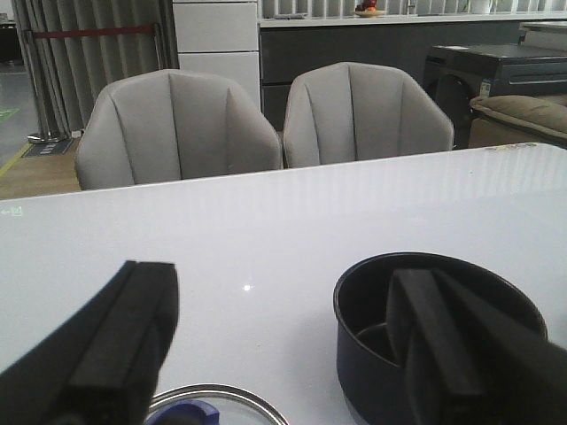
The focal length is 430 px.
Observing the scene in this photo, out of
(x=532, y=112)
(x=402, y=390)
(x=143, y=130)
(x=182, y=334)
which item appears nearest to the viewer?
(x=402, y=390)

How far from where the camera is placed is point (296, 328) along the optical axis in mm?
475

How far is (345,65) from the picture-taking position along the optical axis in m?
1.280

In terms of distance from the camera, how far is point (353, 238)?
2.168 feet

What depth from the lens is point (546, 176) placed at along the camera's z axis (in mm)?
876

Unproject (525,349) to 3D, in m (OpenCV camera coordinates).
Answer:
(0.040, 0.026, 0.073)

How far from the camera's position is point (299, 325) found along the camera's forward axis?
48.1cm

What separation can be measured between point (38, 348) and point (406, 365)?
7.2 cm

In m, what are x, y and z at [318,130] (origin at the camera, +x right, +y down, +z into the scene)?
(0.096, -0.175, 1.216)

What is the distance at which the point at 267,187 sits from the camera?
846 millimetres

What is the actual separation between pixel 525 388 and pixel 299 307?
453 mm

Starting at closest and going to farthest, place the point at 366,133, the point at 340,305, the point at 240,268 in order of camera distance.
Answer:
1. the point at 340,305
2. the point at 240,268
3. the point at 366,133

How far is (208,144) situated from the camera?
3.782 ft

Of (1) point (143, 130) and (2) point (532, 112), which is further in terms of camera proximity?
(2) point (532, 112)

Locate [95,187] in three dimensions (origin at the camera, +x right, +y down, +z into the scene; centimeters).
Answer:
(-43.2, -1.3, 100.0)

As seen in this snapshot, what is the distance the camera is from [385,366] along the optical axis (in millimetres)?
319

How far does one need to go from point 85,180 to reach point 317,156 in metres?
0.594

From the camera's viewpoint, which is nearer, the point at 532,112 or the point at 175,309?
the point at 175,309

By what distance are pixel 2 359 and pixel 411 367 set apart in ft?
1.614

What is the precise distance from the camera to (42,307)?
0.521 metres

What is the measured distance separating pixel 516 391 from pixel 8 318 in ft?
1.880

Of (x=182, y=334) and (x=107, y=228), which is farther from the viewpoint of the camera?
(x=107, y=228)

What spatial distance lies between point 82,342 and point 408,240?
62.0 centimetres
